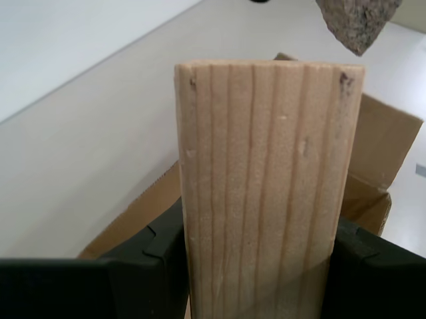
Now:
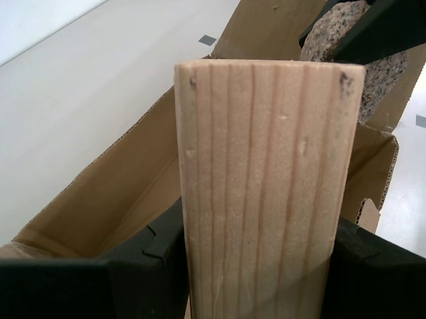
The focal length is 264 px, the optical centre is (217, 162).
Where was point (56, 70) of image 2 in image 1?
[95, 99]
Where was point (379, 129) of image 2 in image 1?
[376, 186]
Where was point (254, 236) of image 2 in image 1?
moved
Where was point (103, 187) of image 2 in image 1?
[138, 217]
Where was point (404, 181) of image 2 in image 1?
[400, 226]
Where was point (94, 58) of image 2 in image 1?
[129, 91]
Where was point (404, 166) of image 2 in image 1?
[401, 212]
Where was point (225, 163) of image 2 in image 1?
moved
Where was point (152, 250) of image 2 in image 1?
on the gripper
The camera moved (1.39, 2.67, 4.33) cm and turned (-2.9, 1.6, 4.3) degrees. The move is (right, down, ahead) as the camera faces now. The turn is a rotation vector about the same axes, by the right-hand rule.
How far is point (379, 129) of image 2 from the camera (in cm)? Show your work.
In image 1: (376, 186)
Lens distortion: small
Corrected for the turn = (376, 186) rotated by (2.9, -1.6, -4.3) degrees = (367, 161)
Disparity in y = 161 - 129 = 32 px
Pixels from centre = 161 - 162 = -1 px
Depth = (focal length · move down - pixels from centre · move ahead) / disparity = (264 · 2.67 - (-1) · 4.33) / 32 = (704.88 - (-4.33)) / 32 = 709.21 / 32 = 22.2 cm
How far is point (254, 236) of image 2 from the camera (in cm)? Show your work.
In image 1: it moved, so can't triangulate
Depth ≈ 6.7 cm
